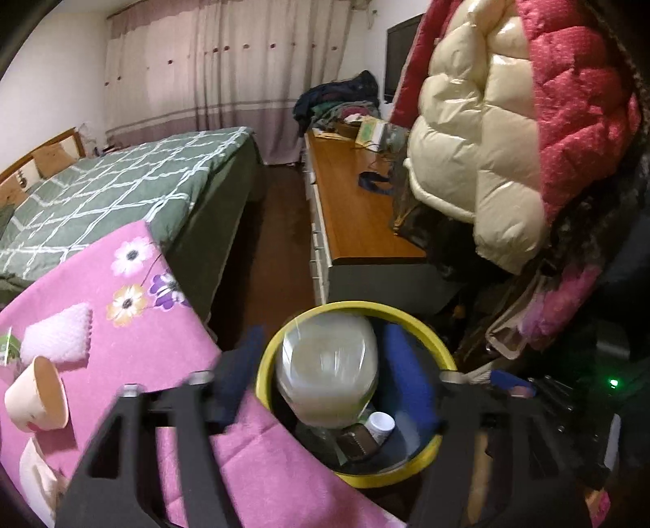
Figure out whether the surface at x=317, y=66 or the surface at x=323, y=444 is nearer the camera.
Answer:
The surface at x=323, y=444.
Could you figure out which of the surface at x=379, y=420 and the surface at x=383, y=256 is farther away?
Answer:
The surface at x=383, y=256.
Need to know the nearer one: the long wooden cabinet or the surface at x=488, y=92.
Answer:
The surface at x=488, y=92.
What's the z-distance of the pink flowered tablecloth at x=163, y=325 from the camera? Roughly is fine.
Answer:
9 inches.
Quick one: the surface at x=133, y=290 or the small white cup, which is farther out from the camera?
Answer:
The small white cup.
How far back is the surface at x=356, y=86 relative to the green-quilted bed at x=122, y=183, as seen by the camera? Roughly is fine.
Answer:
29 inches.
